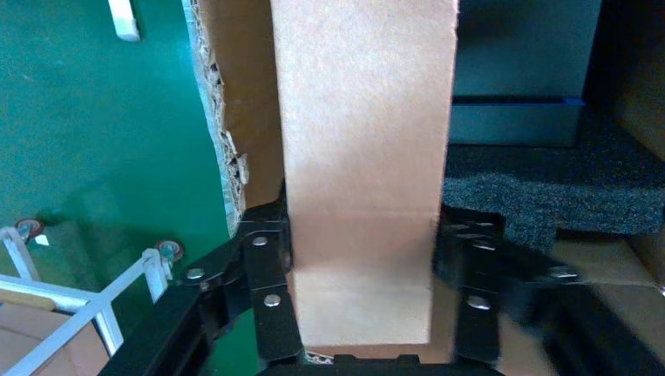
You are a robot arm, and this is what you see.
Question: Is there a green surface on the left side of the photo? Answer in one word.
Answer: Yes

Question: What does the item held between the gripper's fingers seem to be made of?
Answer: Brown cardboard

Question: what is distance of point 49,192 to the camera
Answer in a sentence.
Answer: I'd estimate 177.8 cm.

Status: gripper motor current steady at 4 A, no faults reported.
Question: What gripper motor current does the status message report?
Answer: 4 A

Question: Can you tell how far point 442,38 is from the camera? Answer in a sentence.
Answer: It's about 11.1 cm away.

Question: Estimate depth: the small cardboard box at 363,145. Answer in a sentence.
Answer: The small cardboard box at 363,145 sits about 12.3 cm away.

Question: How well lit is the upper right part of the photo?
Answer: Dim and shadowy

